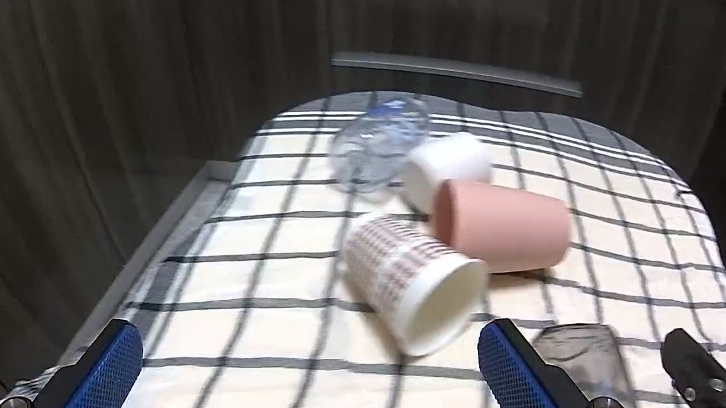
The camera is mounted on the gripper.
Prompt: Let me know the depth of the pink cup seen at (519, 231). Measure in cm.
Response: 27.0 centimeters

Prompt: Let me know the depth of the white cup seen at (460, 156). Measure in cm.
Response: 33.5 centimeters

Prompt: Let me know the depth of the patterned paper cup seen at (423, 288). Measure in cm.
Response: 22.4 centimeters

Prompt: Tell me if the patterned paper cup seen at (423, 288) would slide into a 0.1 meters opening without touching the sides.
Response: Yes

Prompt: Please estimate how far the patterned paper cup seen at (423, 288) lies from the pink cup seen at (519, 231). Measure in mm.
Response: 104 millimeters

